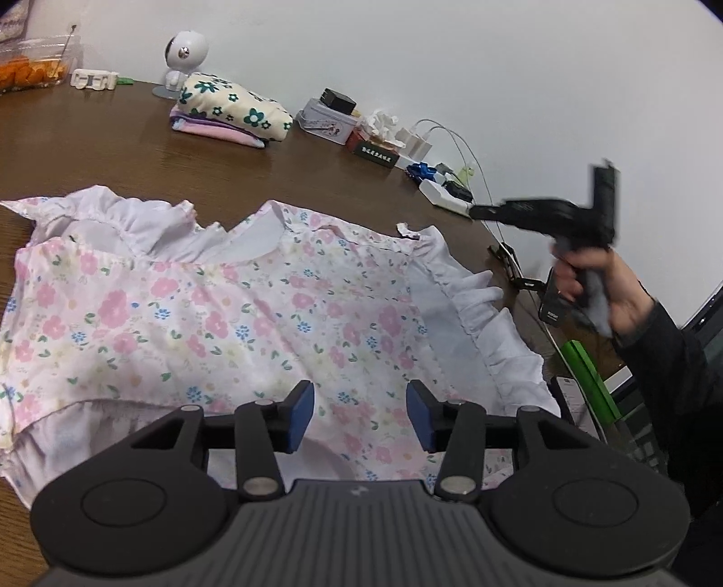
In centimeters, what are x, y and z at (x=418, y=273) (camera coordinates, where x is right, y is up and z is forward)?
(6.5, 4.1, 37.6)

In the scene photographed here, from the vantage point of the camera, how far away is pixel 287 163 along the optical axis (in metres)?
0.43

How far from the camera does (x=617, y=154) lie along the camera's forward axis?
79.2cm

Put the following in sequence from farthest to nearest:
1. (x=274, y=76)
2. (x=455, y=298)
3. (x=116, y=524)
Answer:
(x=274, y=76), (x=455, y=298), (x=116, y=524)

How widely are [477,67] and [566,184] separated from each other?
0.50 meters

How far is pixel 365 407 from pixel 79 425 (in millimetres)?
175

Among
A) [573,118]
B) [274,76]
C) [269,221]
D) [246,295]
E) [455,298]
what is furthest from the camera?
[573,118]

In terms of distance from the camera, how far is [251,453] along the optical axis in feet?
0.24

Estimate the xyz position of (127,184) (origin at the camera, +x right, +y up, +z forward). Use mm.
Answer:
(-215, 116, 243)

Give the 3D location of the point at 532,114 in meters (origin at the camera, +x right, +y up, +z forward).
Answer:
(0.435, 0.495, 0.680)

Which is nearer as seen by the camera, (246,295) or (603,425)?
(246,295)

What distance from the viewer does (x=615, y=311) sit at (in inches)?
11.67

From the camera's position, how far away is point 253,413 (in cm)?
9.5

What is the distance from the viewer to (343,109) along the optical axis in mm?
572

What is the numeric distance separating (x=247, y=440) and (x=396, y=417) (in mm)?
168

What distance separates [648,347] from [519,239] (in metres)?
0.80

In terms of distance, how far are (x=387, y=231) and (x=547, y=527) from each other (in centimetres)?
41.1

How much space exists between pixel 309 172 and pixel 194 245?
0.26 m

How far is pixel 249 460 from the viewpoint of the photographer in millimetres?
70

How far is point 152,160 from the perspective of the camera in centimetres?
28.5

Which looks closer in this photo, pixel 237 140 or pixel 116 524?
pixel 116 524

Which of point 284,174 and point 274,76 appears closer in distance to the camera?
point 284,174

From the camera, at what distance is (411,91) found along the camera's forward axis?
60.8 cm
